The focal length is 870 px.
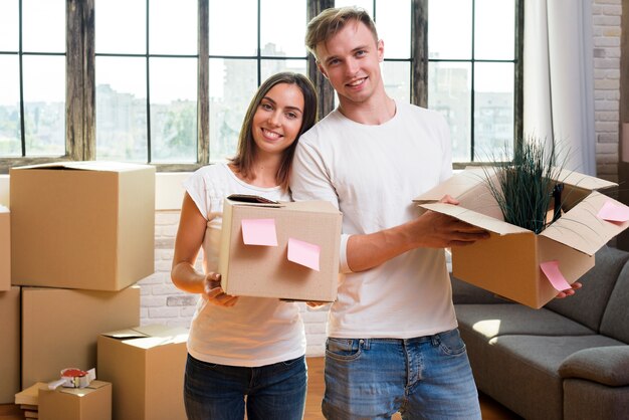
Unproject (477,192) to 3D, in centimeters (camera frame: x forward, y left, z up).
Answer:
(201, -38, 4)

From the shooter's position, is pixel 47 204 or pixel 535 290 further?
pixel 47 204

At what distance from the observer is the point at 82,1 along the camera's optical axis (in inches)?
190

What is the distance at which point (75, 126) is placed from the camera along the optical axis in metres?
4.88

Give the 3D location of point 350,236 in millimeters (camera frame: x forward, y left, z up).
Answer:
(1930, -79, -59)

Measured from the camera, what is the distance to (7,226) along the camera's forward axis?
382 centimetres

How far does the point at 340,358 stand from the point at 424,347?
19 cm

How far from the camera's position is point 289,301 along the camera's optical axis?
2062 mm

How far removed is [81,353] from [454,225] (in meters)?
2.62

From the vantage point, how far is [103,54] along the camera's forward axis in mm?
4926

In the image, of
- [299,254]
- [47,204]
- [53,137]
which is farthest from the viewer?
[53,137]

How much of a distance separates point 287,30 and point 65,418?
2617mm

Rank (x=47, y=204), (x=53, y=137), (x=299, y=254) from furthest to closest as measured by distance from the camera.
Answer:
1. (x=53, y=137)
2. (x=47, y=204)
3. (x=299, y=254)

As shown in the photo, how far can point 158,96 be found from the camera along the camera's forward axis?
5039 mm

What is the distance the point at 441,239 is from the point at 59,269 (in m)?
2.49

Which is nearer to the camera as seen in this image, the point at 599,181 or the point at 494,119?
the point at 599,181

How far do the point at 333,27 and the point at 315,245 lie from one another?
1.72 feet

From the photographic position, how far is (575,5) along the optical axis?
500 cm

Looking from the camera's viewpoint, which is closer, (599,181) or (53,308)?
(599,181)

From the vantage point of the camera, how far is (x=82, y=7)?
15.8 ft

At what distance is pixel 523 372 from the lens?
369 centimetres

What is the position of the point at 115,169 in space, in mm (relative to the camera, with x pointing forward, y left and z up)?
(3857, 886, 181)

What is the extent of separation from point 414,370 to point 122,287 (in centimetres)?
225
